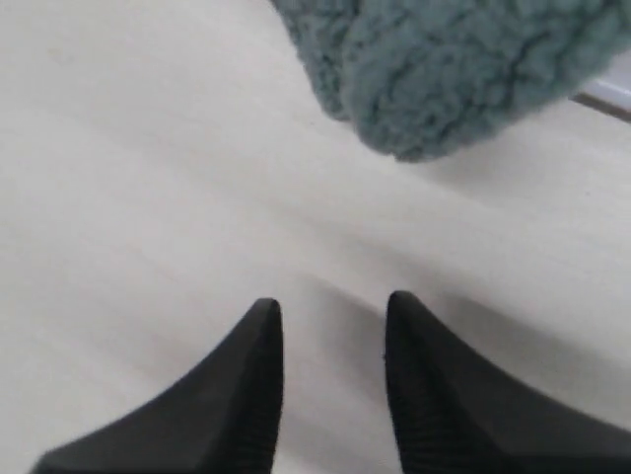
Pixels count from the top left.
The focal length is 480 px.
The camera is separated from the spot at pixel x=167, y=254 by 0.174 metres.
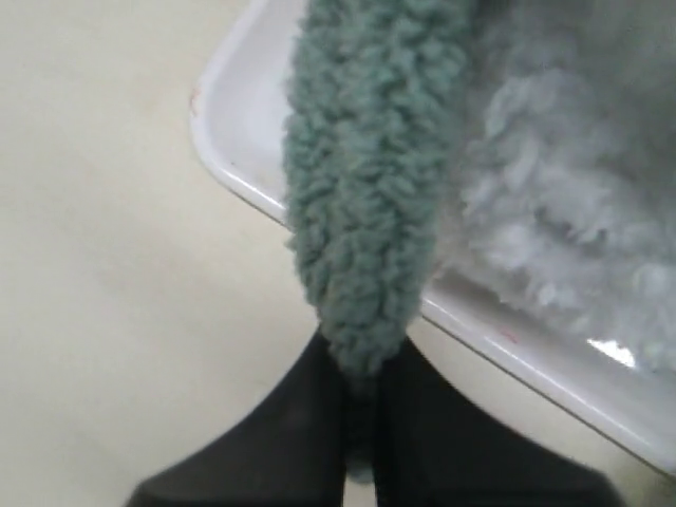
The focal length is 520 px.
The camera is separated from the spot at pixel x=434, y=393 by 0.081 metres.
